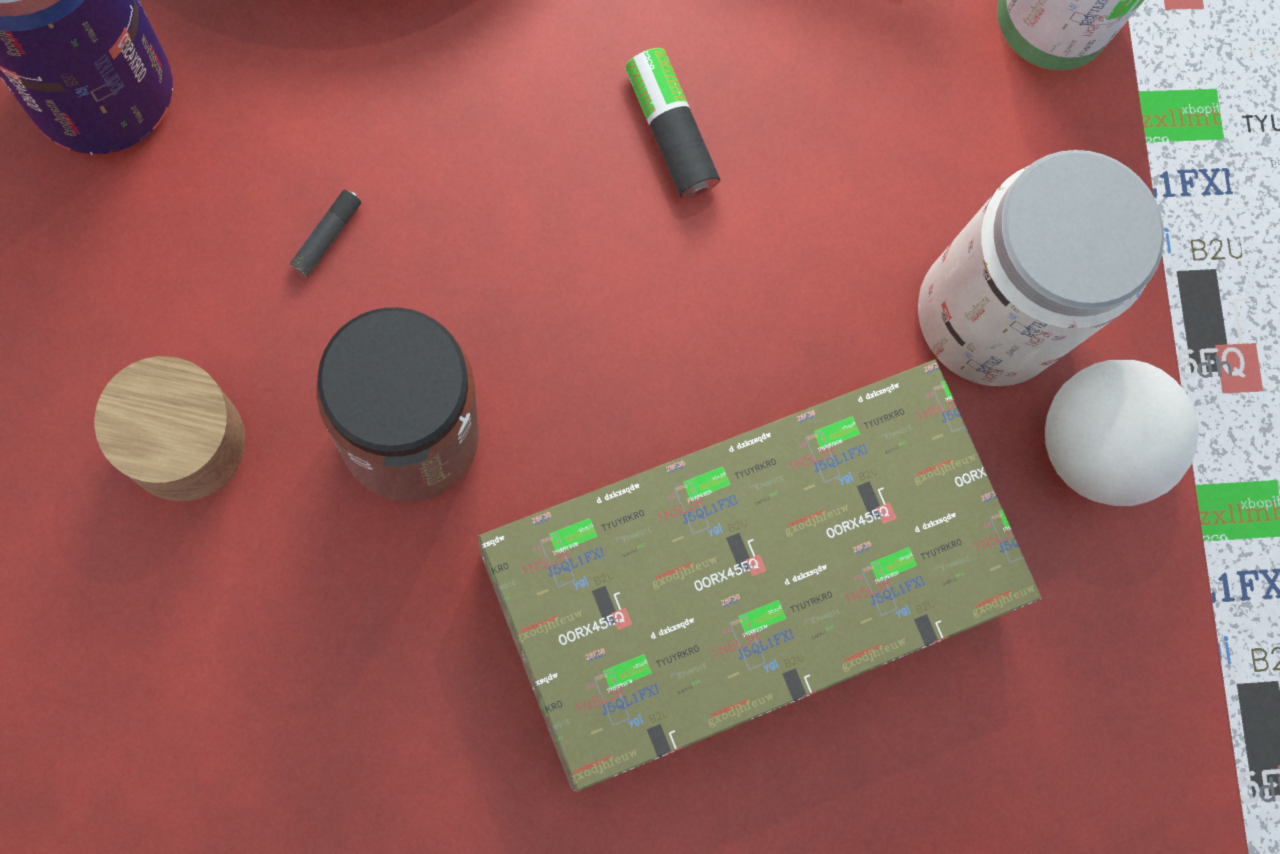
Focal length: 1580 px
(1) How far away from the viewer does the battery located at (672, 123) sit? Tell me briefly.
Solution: I'd say 29.4 inches.
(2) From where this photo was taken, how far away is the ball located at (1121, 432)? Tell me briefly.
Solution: About 27.1 inches.
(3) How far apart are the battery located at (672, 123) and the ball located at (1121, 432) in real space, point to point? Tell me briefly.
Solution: About 9.8 inches apart.
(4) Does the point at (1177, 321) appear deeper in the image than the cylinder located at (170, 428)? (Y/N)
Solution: Y
